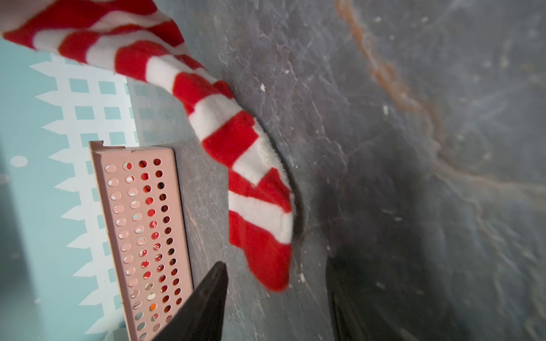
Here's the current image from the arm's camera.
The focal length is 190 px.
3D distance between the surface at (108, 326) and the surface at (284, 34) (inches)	25.5
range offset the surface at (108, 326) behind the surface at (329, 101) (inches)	13.6
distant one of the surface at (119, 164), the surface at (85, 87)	surface at (85, 87)
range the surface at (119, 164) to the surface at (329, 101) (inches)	9.5
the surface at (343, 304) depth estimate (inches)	2.9
